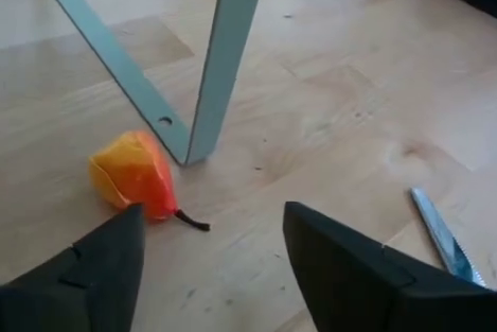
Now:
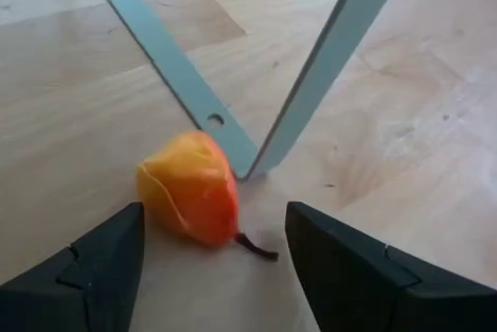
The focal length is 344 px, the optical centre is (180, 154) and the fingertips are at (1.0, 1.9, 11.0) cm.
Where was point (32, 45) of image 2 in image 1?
[14, 67]
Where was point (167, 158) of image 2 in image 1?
[109, 151]
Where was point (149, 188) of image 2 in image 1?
[96, 174]
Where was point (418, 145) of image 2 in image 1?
[333, 137]
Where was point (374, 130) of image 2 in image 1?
[298, 126]
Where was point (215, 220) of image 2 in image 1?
[149, 197]
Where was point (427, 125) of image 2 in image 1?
[342, 121]
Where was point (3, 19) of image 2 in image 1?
out of view
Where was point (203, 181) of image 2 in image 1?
[137, 167]
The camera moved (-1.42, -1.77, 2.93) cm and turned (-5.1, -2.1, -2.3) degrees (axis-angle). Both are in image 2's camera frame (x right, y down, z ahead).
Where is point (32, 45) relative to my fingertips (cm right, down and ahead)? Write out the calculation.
Match in image 1: (14, 67)
Lens distortion: small
Corrected for the turn = (14, 67) rotated by (5.1, 2.1, 2.3) degrees = (29, 29)
Shift in y = 29 - 45 = -16 px
Pixels from centre = 29 - 154 = -125 px
Depth = (focal length · move down - pixels from centre · move ahead) / shift = (344 · (-1.77) - (-125) · 2.93) / (-16) = (-608.88 - (-366.25)) / (-16) = -242.63 / (-16) = 15.2 cm
Right of the camera = (x - centre x) · depth / focal length = (32 - 180) · 15.2 / 344 = -6.5 cm
Down from the camera = (y - centre y) · depth / focal length = (45 - 154) · 15.2 / 344 = -4.8 cm
From the fingertips = (right, down, depth) - fingertips = (-6.5, -4.8, 15.2) - (1.0, 1.9, 11.0) = (-7.5, -6.7, 4.2) cm
Would the fingertips close on that exact spot? no
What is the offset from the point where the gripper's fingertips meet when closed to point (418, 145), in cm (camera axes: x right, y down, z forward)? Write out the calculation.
Match in image 1: (333, 137)
Lens distortion: small
Corrected for the turn = (333, 137) rotated by (5.1, 2.1, 2.3) degrees = (351, 112)
Shift in x = 351 - 418 = -67 px
Pixels from centre = 351 - 180 = 171 px
Depth = (focal length · move right - pixels from centre · move ahead) / shift = (344 · (-1.42) - 171 · 2.93) / (-67) = (-488.48 - 501.03) / (-67) = -989.51 / (-67) = 14.8 cm
Right of the camera = (x - centre x) · depth / focal length = (418 - 180) · 14.8 / 344 = 10.2 cm
Down from the camera = (y - centre y) · depth / focal length = (145 - 154) · 14.8 / 344 = -0.4 cm
From the fingertips = (right, down, depth) - fingertips = (10.2, -0.4, 14.8) - (1.0, 1.9, 11.0) = (9.2, -2.3, 3.8) cm
Would the fingertips close on that exact spot? no
